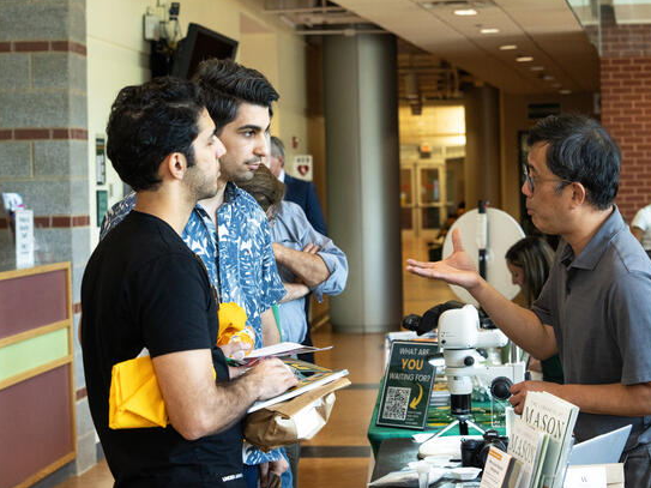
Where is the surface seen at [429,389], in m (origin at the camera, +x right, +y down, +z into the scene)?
(0.33, 0.46, 3.26)

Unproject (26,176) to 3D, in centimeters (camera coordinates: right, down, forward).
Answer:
(-172, -39, 593)

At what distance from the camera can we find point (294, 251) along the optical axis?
3.99m

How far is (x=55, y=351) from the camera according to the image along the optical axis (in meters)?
5.76

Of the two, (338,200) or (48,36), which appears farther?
(338,200)

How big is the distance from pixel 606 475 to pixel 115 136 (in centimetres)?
113

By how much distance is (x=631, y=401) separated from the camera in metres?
2.26

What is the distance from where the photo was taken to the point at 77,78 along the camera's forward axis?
5923 millimetres

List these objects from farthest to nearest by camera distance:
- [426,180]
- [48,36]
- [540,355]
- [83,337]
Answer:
[426,180] → [48,36] → [540,355] → [83,337]

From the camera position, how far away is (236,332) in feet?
7.23

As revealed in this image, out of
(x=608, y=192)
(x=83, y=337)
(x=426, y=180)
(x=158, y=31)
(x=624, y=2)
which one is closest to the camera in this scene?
(x=83, y=337)

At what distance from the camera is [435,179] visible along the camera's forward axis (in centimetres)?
3442

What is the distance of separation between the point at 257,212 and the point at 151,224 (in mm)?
816

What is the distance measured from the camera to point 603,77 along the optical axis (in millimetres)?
11167

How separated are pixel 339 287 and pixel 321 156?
975 cm

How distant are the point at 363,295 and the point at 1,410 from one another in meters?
7.08

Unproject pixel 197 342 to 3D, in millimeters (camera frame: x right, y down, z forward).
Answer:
(-232, 178, 1861)

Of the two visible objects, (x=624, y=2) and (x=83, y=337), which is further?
(x=624, y=2)

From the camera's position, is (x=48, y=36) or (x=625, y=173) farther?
(x=625, y=173)

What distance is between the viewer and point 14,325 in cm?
528

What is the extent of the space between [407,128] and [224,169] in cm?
2739

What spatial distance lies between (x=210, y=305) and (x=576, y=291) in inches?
36.6

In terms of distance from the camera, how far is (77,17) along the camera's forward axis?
5911 mm
